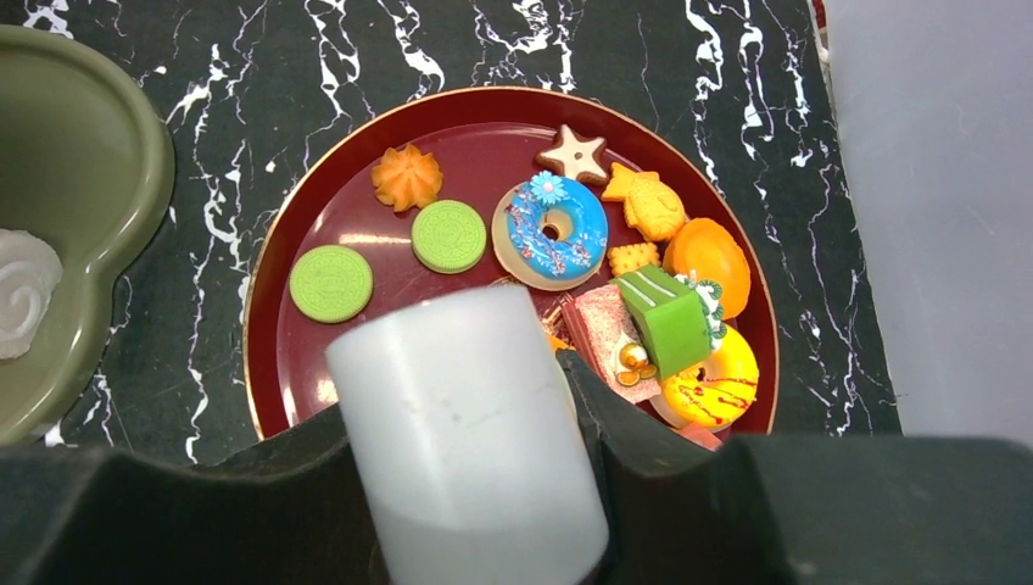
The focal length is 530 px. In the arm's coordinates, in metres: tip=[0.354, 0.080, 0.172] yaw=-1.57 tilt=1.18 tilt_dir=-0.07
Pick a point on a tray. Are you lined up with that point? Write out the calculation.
Tray: at (483, 127)
Where the gripper would land if lowered vertically: (489, 360)
Error right in the picture ≈ 0.013 m
Error up in the picture ≈ 0.180 m
Picture right, in the arm's axes = (cos(yaw), sin(yaw)) = (cos(-1.57), sin(-1.57)) = (0.001, -1.000)
Picture up, in the arm's axes = (-sin(yaw), cos(yaw)) = (1.000, 0.001)
Move = error right * picture right + error up * picture up = 0.013 * (0.001, -1.000) + 0.180 * (1.000, 0.001) = (0.180, -0.013) m
Target = tip + move = (0.354, 0.080) + (0.180, -0.013) = (0.534, 0.067) m
Length of the move = sqrt(0.180^2 + (-0.013)^2) = 0.180 m
Lined up (within 0.02 m)? 0.180 >= 0.02, so no
